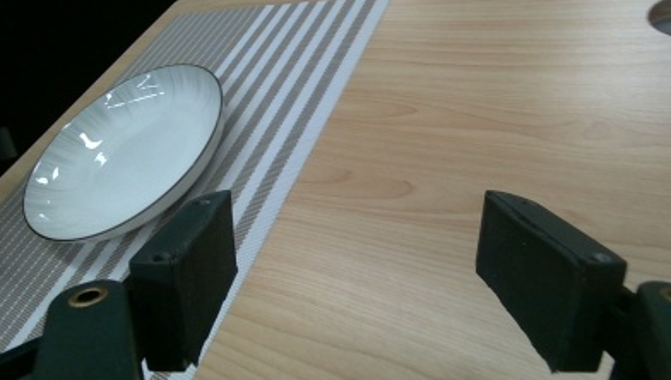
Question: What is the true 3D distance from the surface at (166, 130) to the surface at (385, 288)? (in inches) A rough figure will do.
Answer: My estimate is 10 inches.

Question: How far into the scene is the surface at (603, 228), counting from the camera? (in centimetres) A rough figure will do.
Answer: Around 18 centimetres.

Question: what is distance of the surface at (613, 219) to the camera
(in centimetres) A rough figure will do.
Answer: 18 centimetres.

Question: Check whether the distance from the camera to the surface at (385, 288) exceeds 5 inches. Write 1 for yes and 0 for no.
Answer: 1

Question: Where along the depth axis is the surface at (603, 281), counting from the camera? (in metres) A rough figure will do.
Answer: I'd estimate 0.07 metres.

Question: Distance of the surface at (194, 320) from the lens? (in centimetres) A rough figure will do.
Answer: I'd say 7 centimetres.

